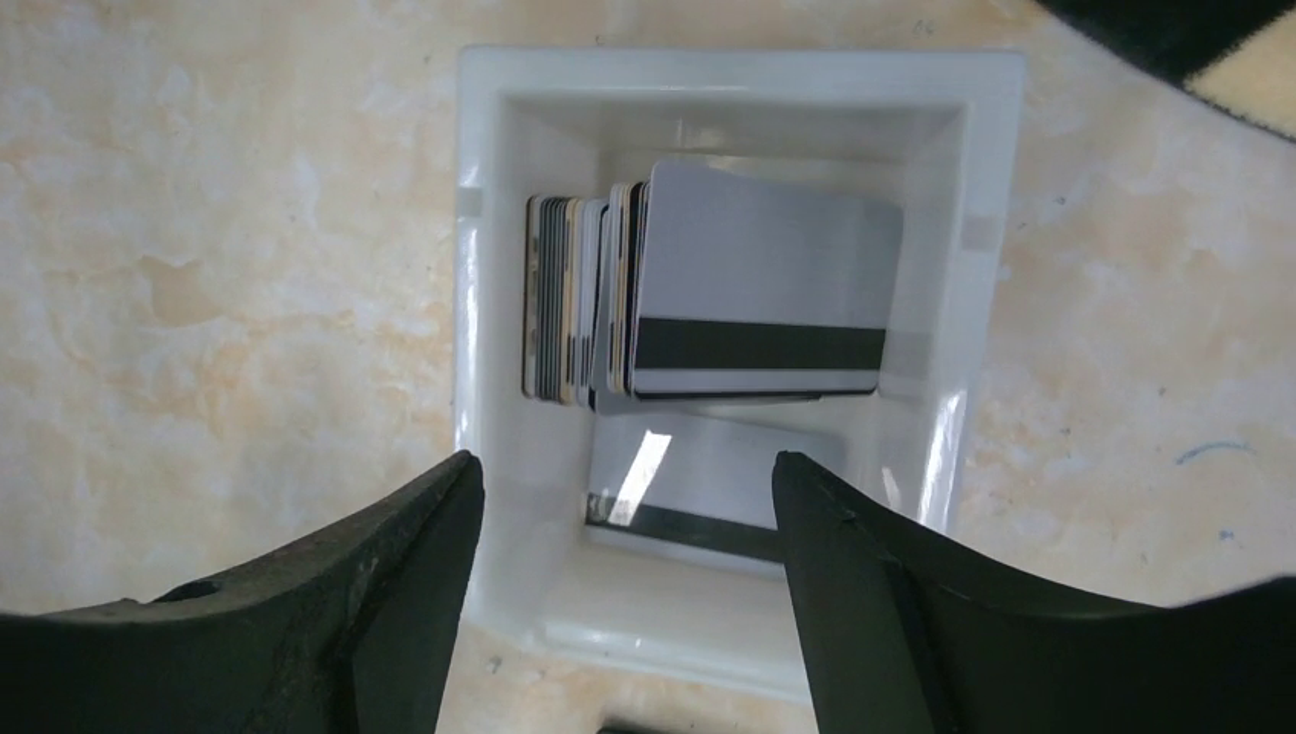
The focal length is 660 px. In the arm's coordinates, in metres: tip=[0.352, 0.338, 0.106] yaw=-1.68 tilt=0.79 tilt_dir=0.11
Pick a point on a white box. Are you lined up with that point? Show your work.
White box: pixel (888, 126)
Where the gripper would land if it went straight down: (686, 406)
Error right in the image ≈ 0.056 m
Error up in the image ≈ 0.078 m
Image right, in the arm's axes = (cos(yaw), sin(yaw)) = (cos(-1.68), sin(-1.68)) = (-0.109, -0.994)
Image up, in the arm's axes = (-sin(yaw), cos(yaw)) = (0.994, -0.109)
Move = error right × image right + error up × image up = 0.056 × (-0.109, -0.994) + 0.078 × (0.994, -0.109) = (0.071, -0.064) m
Target = tip + move = (0.352, 0.338) + (0.071, -0.064) = (0.423, 0.274) m
Distance to move = √(0.071² + (-0.064)²) = 0.096 m
Lined up (within 0.02 m)? 0.096 ≥ 0.02, so no
